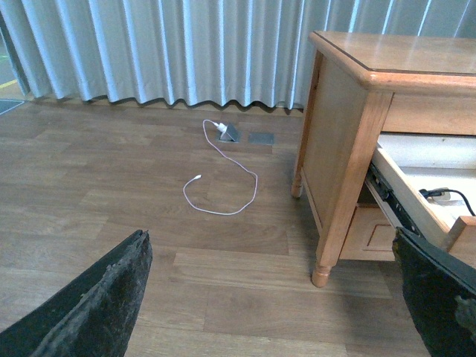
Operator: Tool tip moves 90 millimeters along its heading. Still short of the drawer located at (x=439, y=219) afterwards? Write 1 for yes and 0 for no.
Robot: 1
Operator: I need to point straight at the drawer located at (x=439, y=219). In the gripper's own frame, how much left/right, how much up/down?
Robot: 9 inches to the right, 5 inches down
